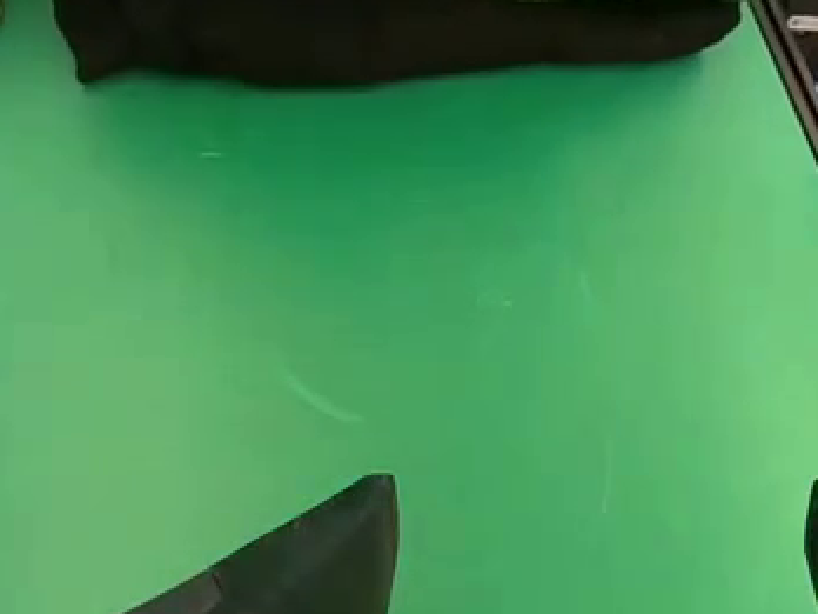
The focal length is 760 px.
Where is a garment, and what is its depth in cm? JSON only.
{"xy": [271, 22], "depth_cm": 29.8}
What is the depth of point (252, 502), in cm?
25.4
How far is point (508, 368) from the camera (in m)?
0.300
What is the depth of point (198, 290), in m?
0.277
